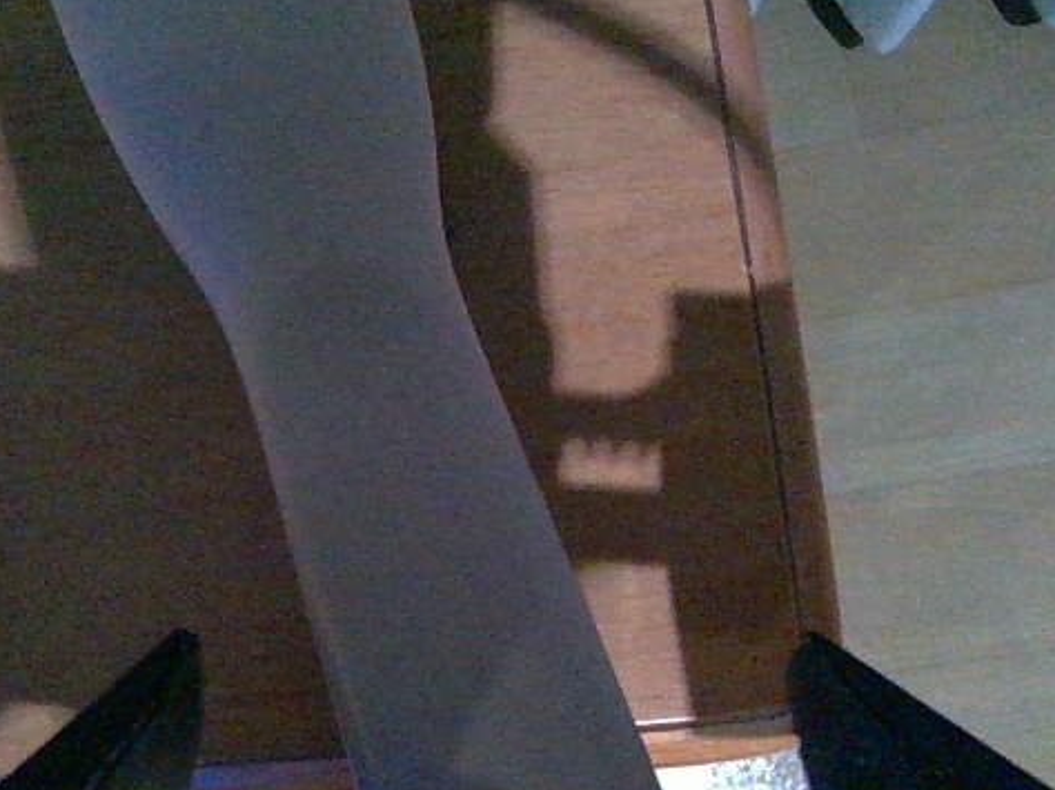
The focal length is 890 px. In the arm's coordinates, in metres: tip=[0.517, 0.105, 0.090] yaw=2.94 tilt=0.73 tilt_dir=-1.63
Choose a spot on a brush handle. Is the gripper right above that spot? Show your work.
Brush handle: pixel (470, 690)
Going straight down, the gripper lands at: (488, 664)
Gap right in the image ≈ -0.002 m
Gap up in the image ≈ -0.002 m
Image right, in the arm's axes = (cos(yaw), sin(yaw)) = (cos(2.94), sin(2.94)) = (-0.980, 0.200)
Image up, in the arm's axes = (-sin(yaw), cos(yaw)) = (-0.200, -0.980)
Move = gap right × image right + gap up × image up = -0.002 × (-0.980, 0.200) + (-0.002) × (-0.200, -0.980) = (0.002, 0.002) m
Goal = tip + move = (0.517, 0.105) + (0.002, 0.002) = (0.519, 0.107) m
Length of the move = √(0.002² + 0.002²) = 0.003 m
Lined up (within 0.02 m)? 0.003 < 0.02, so yes
